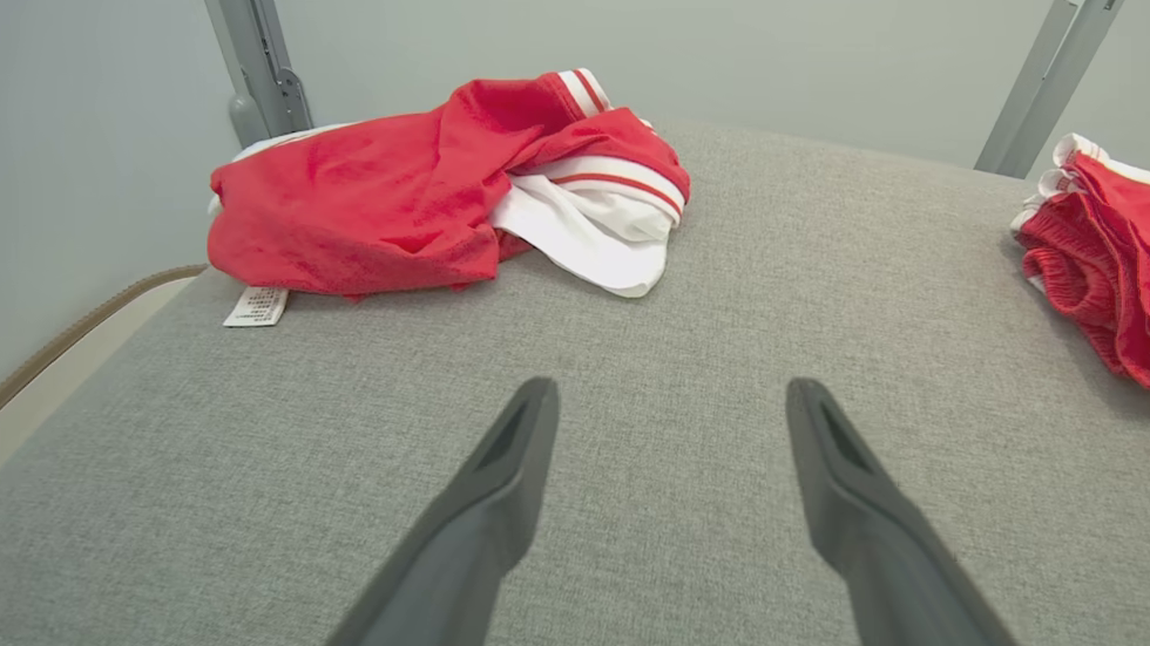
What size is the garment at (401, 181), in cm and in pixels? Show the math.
Physical size: about 24.0 cm
Endpoints: (212, 181), (689, 183)
Size in the image = sqrt((689 - 212)^2 + (183 - 181)^2) = 477 px
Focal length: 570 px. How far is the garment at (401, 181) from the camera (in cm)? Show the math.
Distance = focal length * physical size / size in the image = 570 * 24.0 / 477 = 28.7 cm
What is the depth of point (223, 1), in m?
0.645
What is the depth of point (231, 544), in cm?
19.4
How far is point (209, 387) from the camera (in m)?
0.235
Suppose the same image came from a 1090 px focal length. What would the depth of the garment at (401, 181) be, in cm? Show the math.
Distance = focal length * physical size / size in the image = 1090 * 24.0 / 477 = 54.8 cm
